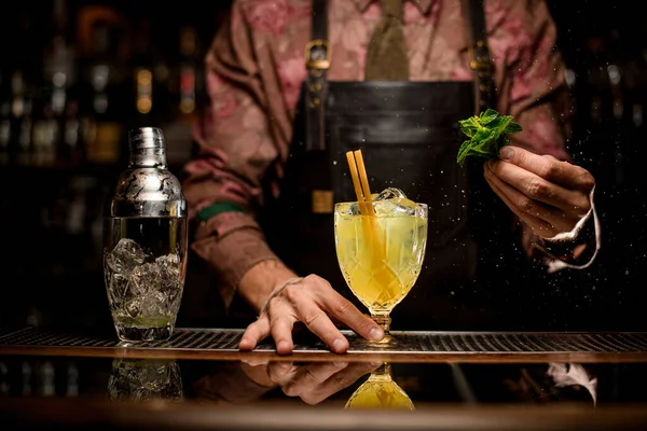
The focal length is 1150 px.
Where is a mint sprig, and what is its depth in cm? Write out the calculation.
Pixel: (485, 135)
Edges: (456, 156), (511, 117)
Apparent size = sqrt((511 - 456)**2 + (156 - 117)**2) = 67 px
True size ~ 7.2 cm
Depth = focal length * true size / apparent size = 1150 * 7.2 / 67 = 123.6 cm
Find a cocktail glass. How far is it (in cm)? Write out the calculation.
Pixel: (382, 252)
Edges: (379, 346), (385, 190)
Apparent size = sqrt((385 - 379)**2 + (346 - 190)**2) = 156 px
True size ~ 17.4 cm
Depth = focal length * true size / apparent size = 1150 * 17.4 / 156 = 128.3 cm
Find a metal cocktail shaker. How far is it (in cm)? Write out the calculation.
Pixel: (145, 241)
Edges: (142, 338), (147, 127)
Apparent size = sqrt((147 - 142)**2 + (338 - 127)**2) = 211 px
True size ~ 22.9 cm
Depth = focal length * true size / apparent size = 1150 * 22.9 / 211 = 124.8 cm
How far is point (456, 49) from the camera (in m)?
1.677
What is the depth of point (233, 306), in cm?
156.5
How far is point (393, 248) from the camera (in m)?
1.271
